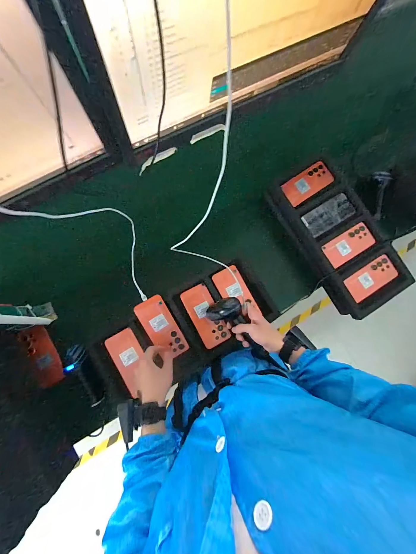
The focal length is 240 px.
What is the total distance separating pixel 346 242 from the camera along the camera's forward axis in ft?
2.462

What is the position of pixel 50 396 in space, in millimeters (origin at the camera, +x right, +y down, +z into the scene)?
(-380, 290, 570)

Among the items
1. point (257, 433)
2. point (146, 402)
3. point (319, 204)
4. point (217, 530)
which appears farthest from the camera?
point (319, 204)

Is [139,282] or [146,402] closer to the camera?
[146,402]

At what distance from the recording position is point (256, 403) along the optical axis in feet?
1.167

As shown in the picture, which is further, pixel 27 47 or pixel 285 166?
pixel 285 166

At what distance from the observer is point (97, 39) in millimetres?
179

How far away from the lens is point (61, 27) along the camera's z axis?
165 mm

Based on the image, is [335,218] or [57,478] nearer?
[57,478]

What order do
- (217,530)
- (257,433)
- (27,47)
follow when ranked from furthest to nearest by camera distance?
1. (257,433)
2. (217,530)
3. (27,47)

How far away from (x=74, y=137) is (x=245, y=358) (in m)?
0.524

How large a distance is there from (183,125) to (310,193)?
559 millimetres

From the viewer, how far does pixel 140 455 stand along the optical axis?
15.85 inches

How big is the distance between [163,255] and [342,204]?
58.8 centimetres

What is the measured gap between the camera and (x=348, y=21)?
29.8 cm

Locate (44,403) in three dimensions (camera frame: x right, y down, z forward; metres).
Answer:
(-0.381, 0.294, 0.548)

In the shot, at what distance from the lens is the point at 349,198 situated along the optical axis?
2.514 feet

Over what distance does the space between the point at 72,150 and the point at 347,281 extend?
75.2 cm

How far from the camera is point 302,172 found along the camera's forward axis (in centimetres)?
76.7

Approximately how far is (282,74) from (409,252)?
2.166 meters

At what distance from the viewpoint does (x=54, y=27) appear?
16.3cm

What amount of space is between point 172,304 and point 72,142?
0.469 metres

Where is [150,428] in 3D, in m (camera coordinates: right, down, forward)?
(-0.107, 0.281, 0.437)
